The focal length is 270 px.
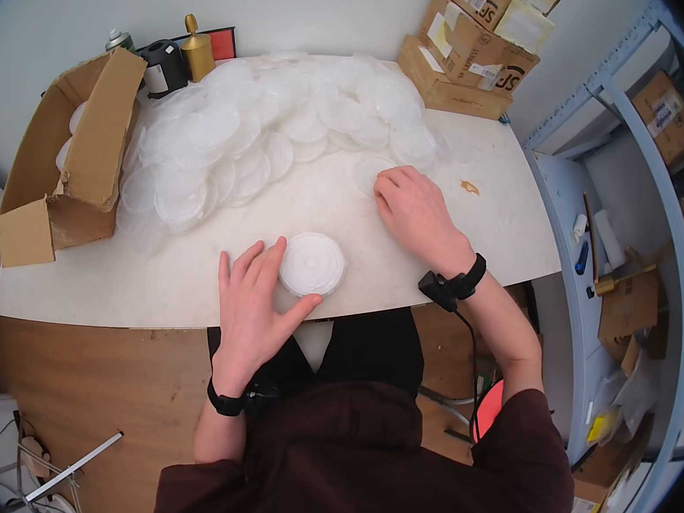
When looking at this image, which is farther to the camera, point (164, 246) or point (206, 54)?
point (206, 54)

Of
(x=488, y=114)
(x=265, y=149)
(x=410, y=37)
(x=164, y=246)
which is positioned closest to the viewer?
(x=164, y=246)

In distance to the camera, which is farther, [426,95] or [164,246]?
[426,95]

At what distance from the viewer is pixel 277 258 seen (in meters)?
0.34

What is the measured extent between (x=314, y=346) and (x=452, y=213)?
435 mm

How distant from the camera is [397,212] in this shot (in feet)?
1.20

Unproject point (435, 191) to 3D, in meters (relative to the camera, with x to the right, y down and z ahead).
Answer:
(0.137, -0.094, 0.371)

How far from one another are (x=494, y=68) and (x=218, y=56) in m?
0.65

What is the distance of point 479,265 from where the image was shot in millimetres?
354

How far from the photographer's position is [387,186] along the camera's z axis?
38.2cm

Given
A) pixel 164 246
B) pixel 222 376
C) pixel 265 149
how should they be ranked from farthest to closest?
pixel 265 149, pixel 164 246, pixel 222 376

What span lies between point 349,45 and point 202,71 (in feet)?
1.25

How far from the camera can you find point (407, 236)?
37.2cm

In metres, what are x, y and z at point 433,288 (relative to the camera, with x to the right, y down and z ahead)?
(0.137, 0.048, 0.386)

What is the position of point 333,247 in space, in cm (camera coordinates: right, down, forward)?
(-1.2, -1.2, 37.1)

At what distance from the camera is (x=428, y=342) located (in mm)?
1151

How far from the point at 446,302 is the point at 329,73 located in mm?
458

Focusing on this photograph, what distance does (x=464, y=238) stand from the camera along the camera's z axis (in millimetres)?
354

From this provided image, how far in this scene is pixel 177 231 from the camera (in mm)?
350

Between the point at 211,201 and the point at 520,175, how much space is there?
2.225ft

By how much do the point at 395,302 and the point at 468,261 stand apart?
12.3 centimetres

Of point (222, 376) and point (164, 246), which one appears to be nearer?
point (222, 376)

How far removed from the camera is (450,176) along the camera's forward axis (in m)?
0.49
